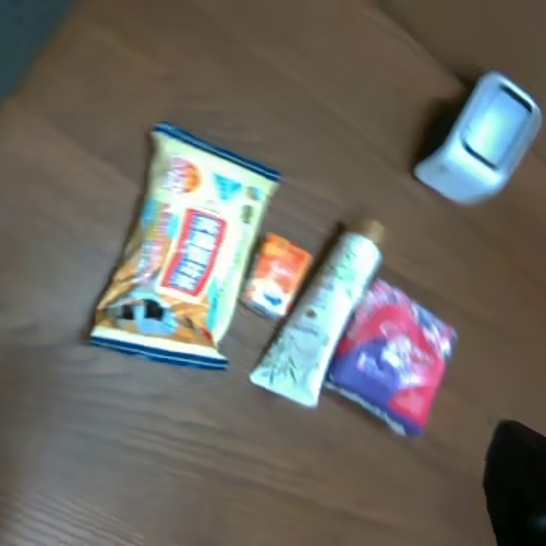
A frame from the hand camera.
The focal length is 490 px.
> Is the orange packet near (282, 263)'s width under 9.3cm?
Yes.
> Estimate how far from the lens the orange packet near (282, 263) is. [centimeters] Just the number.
50.9
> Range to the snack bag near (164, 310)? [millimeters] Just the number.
476
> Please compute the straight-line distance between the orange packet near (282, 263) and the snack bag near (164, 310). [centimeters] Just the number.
13.1
